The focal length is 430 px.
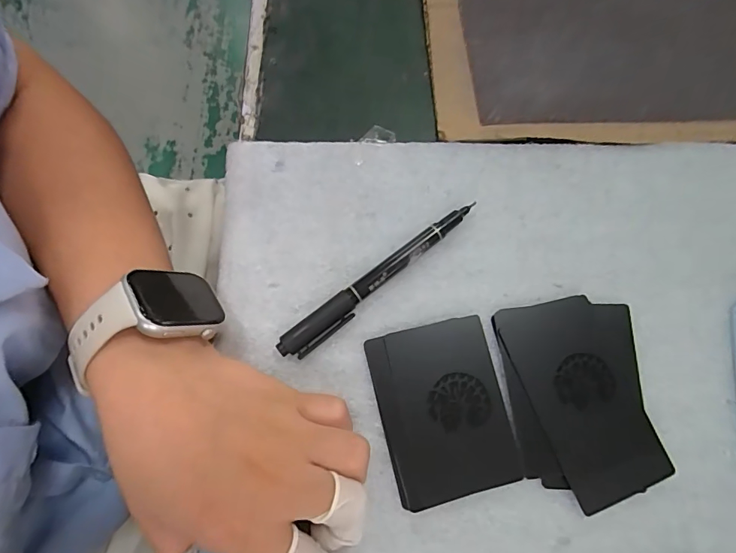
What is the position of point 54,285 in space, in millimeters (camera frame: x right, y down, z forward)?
(-151, 4, 208)

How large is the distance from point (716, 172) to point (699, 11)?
0.358 ft

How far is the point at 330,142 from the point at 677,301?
21.6cm

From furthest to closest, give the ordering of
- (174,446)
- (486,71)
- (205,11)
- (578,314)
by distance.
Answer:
(205,11) > (486,71) > (578,314) > (174,446)

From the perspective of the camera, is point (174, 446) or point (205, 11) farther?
point (205, 11)

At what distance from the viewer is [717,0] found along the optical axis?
10.95 inches

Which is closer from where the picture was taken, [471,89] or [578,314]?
[578,314]

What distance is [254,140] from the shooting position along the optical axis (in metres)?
0.257

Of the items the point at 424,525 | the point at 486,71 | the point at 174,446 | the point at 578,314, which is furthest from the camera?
the point at 486,71

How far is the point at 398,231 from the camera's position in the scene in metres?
0.243

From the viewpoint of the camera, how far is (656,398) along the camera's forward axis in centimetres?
22.9

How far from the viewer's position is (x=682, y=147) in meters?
0.259

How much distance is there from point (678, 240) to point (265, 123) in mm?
250

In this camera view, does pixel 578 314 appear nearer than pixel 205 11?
Yes

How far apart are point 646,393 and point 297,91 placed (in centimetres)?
26.2

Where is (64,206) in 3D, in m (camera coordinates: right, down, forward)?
(-0.150, -0.034, 0.214)

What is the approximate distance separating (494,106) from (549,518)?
0.226 meters

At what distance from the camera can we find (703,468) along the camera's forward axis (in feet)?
0.734

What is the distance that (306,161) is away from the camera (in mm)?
254

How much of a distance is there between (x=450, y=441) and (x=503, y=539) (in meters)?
0.051

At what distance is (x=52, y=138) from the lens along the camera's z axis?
0.226 m

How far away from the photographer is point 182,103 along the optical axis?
1112mm

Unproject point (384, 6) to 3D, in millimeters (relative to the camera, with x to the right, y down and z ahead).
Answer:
(11, -175, 280)
